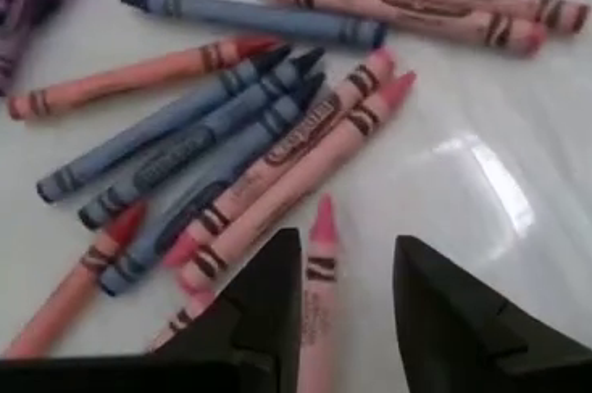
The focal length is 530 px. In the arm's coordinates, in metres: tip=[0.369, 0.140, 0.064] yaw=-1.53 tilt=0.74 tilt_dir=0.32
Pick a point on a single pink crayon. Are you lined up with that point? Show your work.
Single pink crayon: pixel (315, 305)
Spot straight below the gripper: (374, 283)
Error right in the image ≈ -0.016 m
Error up in the image ≈ -0.005 m
Image right, in the arm's axes = (cos(yaw), sin(yaw)) = (cos(-1.53), sin(-1.53)) = (0.041, -0.999)
Image up, in the arm's axes = (-sin(yaw), cos(yaw)) = (0.999, 0.041)
Move = error right × image right + error up × image up = -0.016 × (0.041, -0.999) + (-0.005) × (0.999, 0.041) = (-0.006, 0.016) m
Target = tip + move = (0.369, 0.140) + (-0.006, 0.016) = (0.363, 0.156) m
Length of the move = √((-0.006)² + 0.016²) = 0.017 m
Lined up (within 0.02 m)? 0.017 < 0.02, so yes
